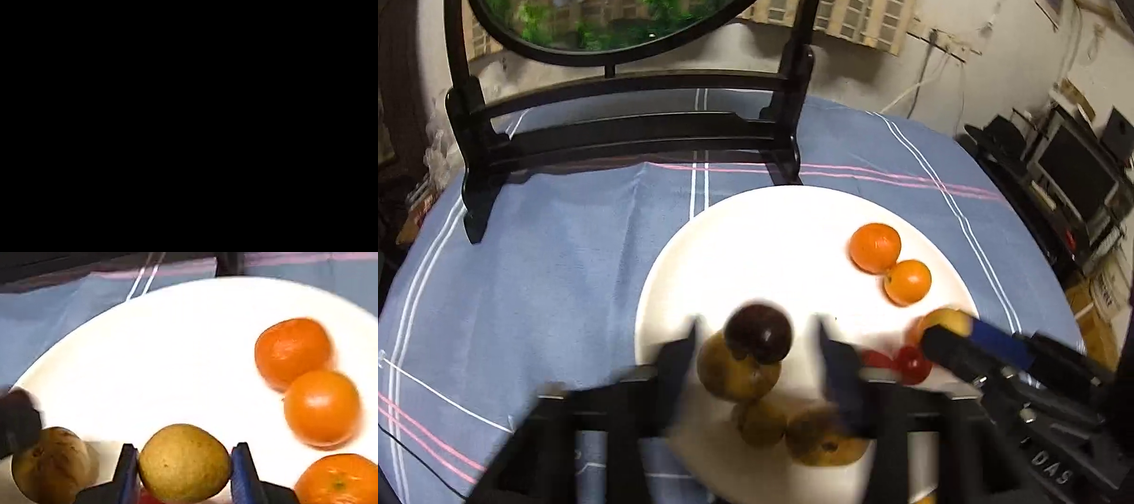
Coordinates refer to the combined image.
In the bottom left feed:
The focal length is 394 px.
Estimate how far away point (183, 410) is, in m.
0.229
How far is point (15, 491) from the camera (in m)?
0.210
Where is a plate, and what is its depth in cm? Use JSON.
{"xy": [167, 335], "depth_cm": 26.5}
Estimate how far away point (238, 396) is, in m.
0.224
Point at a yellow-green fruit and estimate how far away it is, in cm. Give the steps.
Pixel: (184, 463)
Endpoints: (140, 464), (230, 464)
Apparent size = 230 - 140 = 90 px
Actual size: about 2.6 cm
Depth = focal length * actual size / apparent size = 394 * 2.6 / 90 = 11.4 cm
